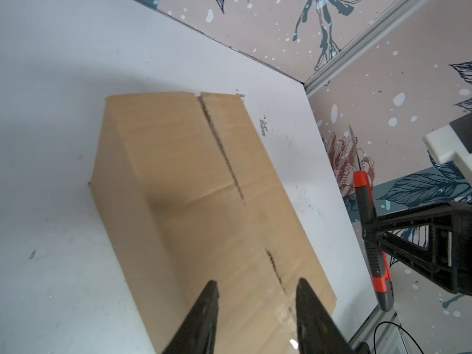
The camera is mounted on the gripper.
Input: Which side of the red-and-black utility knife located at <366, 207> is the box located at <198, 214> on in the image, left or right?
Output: left
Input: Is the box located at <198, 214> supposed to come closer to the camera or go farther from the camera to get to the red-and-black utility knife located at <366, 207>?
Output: farther
